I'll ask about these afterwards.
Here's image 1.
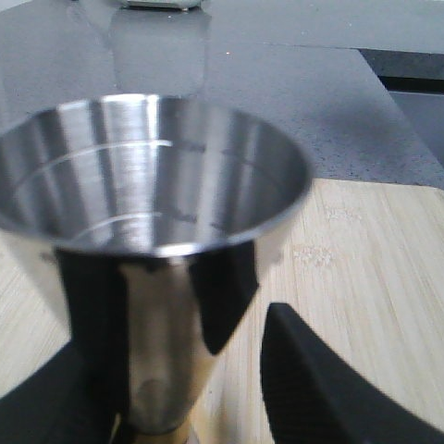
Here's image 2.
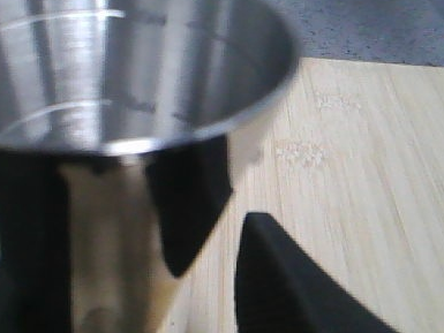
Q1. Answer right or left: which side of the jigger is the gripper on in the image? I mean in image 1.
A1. right

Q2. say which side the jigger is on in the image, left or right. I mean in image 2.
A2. left

